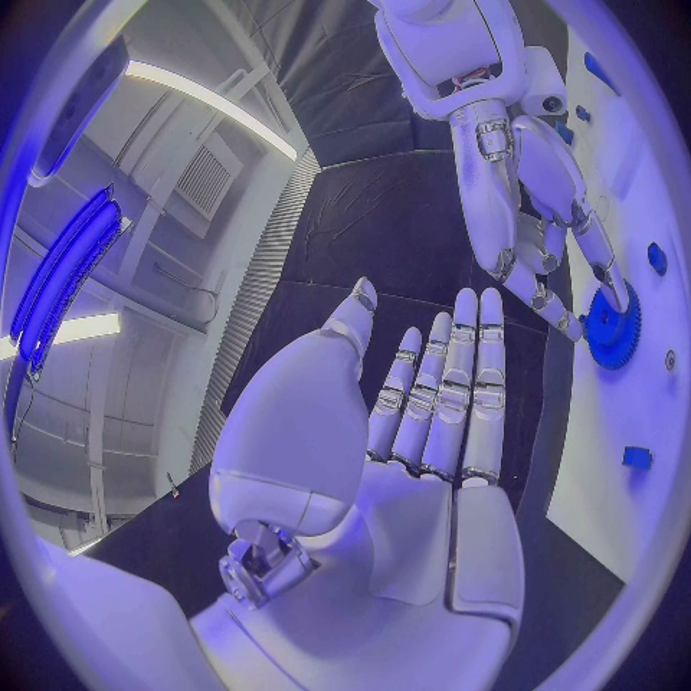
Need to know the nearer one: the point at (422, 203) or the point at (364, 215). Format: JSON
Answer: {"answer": "point at (422, 203)"}
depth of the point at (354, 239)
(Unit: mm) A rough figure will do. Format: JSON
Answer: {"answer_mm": 925}
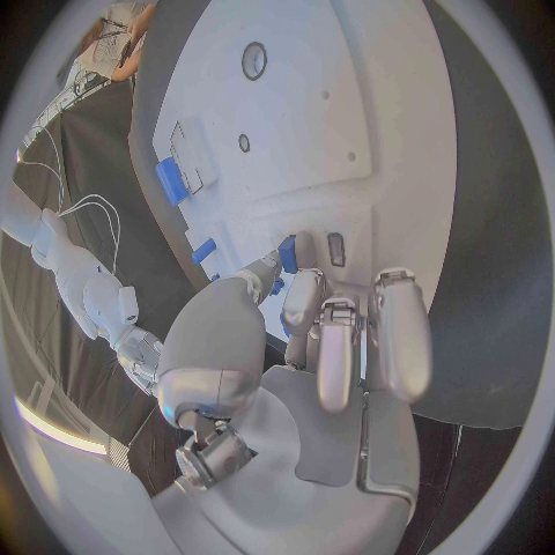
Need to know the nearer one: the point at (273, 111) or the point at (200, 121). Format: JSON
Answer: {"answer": "point at (273, 111)"}
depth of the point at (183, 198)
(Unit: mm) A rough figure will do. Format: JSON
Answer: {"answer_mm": 208}
